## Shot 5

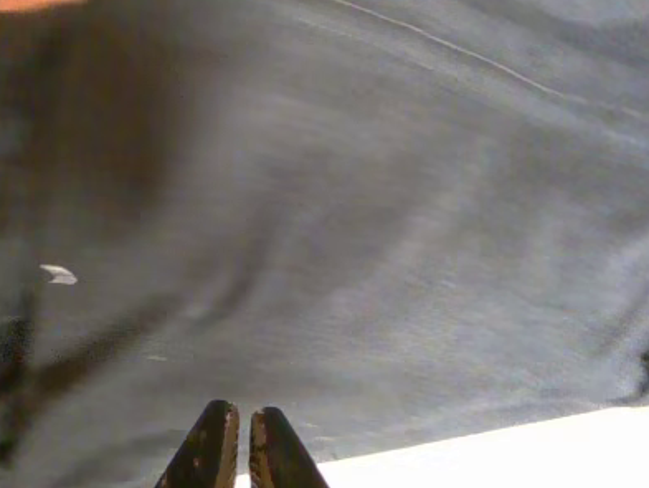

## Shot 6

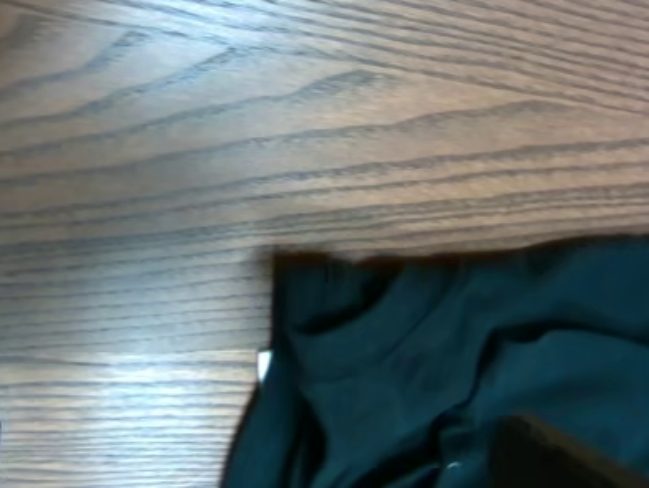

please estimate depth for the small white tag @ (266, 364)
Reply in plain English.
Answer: Measured from the camera, the small white tag @ (266, 364) is 23.5 centimeters away.
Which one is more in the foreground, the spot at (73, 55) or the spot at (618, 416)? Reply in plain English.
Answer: Looking at the spot at (73, 55) and the spot at (618, 416), what sits nearer the lens is the spot at (73, 55).
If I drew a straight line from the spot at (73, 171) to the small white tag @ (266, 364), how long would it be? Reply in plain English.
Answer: Straight-line distance, the spot at (73, 171) to the small white tag @ (266, 364): 11.6 centimeters.
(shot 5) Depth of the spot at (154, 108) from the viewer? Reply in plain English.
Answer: The spot at (154, 108) sits 12.2 centimeters from the camera.
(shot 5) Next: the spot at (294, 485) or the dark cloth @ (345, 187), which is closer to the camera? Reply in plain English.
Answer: Comparing the spot at (294, 485) and the dark cloth @ (345, 187), the smaller distance from the camera belongs to the spot at (294, 485).
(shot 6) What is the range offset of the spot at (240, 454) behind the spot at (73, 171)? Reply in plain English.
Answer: Along the optical axis, the spot at (240, 454) is offset behind the spot at (73, 171) by 7.3 centimeters.
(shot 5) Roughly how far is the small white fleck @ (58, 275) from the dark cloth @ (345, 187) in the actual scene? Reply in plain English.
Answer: From the small white fleck @ (58, 275) to the dark cloth @ (345, 187) it is 7.7 centimeters.
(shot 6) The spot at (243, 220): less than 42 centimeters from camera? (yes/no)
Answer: yes
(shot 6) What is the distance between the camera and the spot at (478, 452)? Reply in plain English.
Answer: Looking through the camera, the spot at (478, 452) is about 28.4 centimeters away.
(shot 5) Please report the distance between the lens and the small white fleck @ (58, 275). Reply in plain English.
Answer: From the lens, the small white fleck @ (58, 275) is about 12.7 centimeters away.
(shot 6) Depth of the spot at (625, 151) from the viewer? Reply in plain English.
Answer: The spot at (625, 151) lies at roughly 26.9 centimeters from the camera.
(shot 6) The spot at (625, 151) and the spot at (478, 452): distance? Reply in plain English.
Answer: The estimated distance from the spot at (478, 452) to the spot at (625, 151) is 16.1 centimeters.
